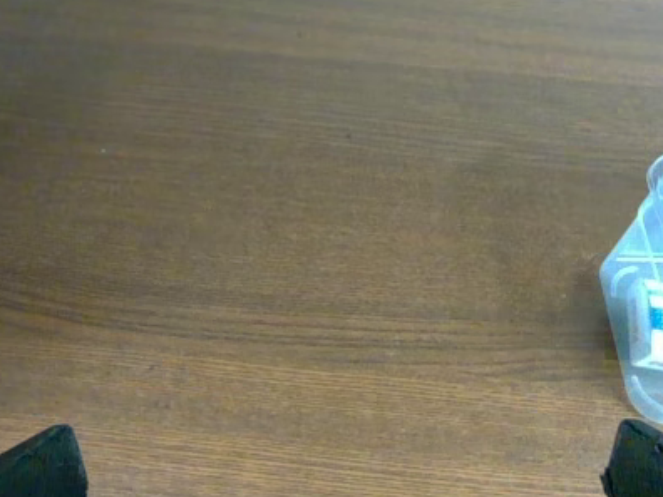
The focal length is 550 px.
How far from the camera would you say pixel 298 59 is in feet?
1.558

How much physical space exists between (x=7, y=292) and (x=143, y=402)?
12.1cm

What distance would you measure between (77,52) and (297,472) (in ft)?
1.295

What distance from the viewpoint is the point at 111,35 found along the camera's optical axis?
486 millimetres

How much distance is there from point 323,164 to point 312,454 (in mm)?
209

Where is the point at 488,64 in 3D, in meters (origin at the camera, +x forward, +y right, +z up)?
(0.475, 0.138, 0.162)

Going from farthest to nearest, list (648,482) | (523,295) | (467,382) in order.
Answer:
(523,295), (467,382), (648,482)

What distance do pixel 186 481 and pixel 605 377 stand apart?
253mm

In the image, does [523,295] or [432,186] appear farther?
[432,186]

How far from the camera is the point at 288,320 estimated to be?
344 millimetres

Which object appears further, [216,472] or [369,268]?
[369,268]

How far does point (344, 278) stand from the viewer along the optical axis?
359 millimetres

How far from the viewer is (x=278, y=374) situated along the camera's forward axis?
1.066 ft

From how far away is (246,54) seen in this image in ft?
1.563

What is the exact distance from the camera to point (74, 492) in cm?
9.3

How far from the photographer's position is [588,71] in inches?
18.64

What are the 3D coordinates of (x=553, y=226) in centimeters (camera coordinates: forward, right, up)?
(38.4, 15.9, 1.6)

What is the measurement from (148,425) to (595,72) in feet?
1.487

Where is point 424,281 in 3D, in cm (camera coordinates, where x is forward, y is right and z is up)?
(35.9, 6.2, -2.2)

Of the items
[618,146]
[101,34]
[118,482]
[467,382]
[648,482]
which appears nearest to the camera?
[648,482]

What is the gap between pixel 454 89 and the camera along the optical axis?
0.458m

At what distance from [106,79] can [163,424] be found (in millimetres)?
296

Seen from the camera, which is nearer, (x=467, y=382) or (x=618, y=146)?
(x=467, y=382)
